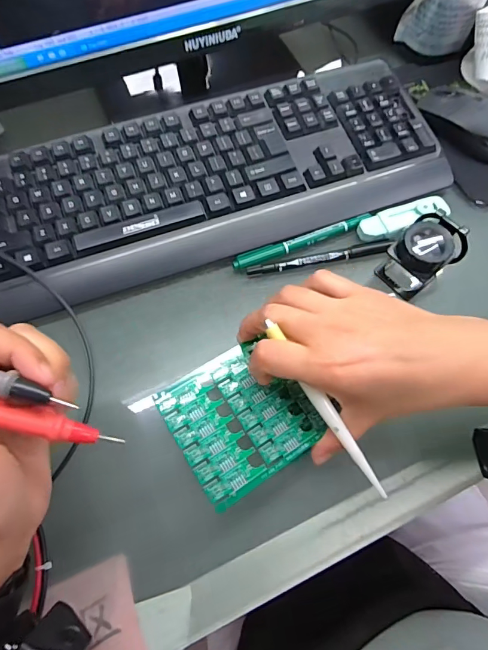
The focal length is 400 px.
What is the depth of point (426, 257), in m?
0.31
